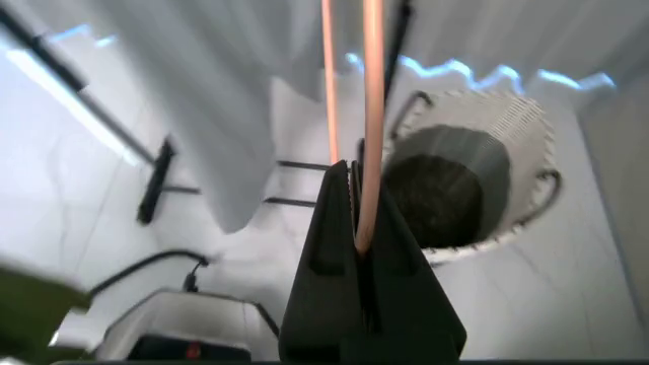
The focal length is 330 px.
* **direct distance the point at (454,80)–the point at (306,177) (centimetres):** 74.8
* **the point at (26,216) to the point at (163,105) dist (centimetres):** 109.0
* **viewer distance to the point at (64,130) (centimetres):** 126.0
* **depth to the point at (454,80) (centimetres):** 134.8
